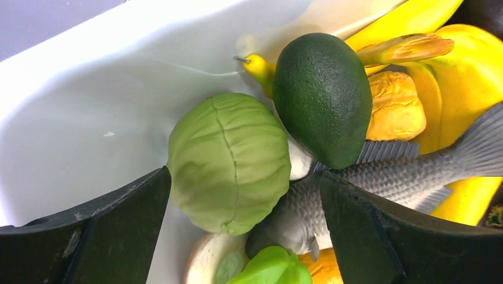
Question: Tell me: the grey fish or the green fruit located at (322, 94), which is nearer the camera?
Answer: green fruit

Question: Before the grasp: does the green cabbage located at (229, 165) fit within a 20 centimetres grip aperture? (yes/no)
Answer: Yes

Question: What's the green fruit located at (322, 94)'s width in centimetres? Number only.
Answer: 5.7

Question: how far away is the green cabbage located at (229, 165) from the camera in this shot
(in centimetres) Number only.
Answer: 14.3

